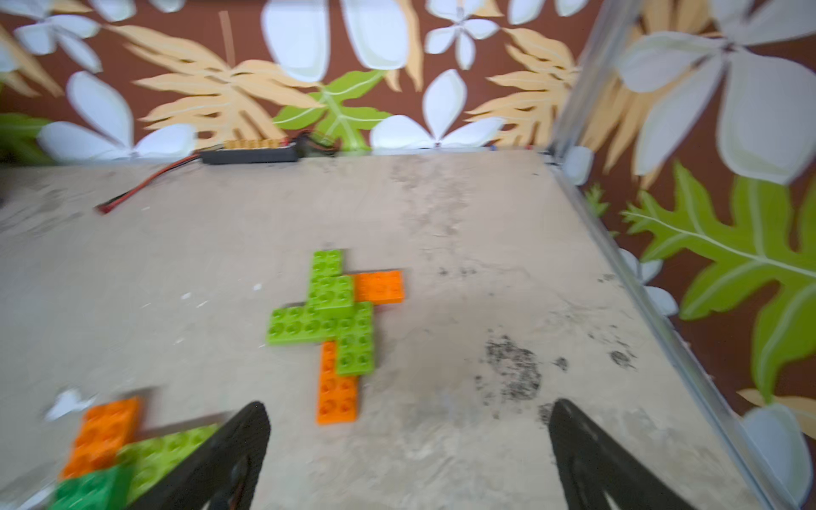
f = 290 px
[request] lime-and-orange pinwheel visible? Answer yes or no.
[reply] Yes
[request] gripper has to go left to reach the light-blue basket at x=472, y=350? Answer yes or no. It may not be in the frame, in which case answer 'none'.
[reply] none
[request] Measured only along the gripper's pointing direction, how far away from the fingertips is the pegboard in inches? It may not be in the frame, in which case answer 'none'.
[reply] none
